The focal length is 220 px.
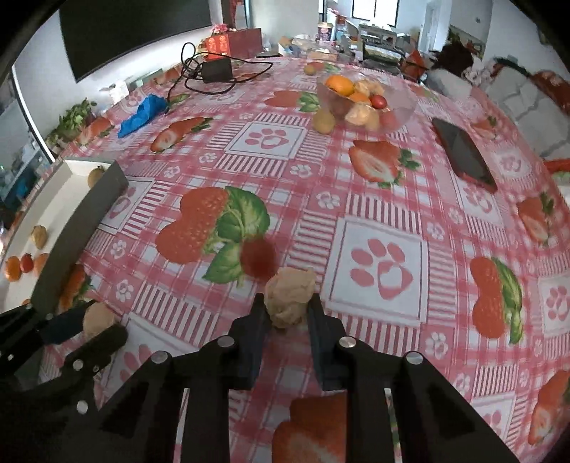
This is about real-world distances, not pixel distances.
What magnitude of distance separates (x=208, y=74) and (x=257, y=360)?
50.4cm

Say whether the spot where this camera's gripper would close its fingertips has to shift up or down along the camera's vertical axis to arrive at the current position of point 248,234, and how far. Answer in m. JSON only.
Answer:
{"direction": "up", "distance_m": 0.042}

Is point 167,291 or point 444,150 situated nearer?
point 167,291

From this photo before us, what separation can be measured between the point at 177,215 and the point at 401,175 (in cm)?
20.8

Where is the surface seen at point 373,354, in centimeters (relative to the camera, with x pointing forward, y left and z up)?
(6.8, -3.1, -4.0)

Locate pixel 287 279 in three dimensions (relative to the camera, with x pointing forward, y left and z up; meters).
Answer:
(0.109, 0.000, -0.018)

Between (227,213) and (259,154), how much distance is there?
78 millimetres

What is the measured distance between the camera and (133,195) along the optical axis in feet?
0.59

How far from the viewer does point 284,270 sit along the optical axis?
0.11m

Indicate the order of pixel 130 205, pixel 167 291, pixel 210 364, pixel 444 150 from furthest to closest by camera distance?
pixel 444 150 > pixel 130 205 > pixel 167 291 > pixel 210 364

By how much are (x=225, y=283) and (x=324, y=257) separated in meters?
0.07

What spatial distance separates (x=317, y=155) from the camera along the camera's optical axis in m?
0.20

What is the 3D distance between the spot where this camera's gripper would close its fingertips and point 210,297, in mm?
50

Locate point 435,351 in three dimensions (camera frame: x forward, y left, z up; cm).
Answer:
(10.7, -9.7, -7.1)

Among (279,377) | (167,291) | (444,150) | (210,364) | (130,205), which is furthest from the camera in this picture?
(444,150)

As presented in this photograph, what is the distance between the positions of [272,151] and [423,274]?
0.17 m

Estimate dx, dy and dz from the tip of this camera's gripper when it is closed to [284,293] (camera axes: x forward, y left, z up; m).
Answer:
(-0.023, 0.003, 0.012)

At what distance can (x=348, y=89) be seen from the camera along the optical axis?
0.22m

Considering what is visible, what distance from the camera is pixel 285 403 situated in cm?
9.7

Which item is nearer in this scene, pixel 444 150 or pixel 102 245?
pixel 102 245

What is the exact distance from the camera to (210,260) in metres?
0.14

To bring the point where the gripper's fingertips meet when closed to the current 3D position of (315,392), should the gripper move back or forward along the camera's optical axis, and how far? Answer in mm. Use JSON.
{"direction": "back", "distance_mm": 30}

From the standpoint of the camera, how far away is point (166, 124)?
0.26 metres

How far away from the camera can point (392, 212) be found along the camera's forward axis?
0.16 m

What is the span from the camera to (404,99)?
0.684 feet

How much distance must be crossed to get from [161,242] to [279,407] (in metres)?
0.14

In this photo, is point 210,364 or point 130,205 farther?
point 130,205
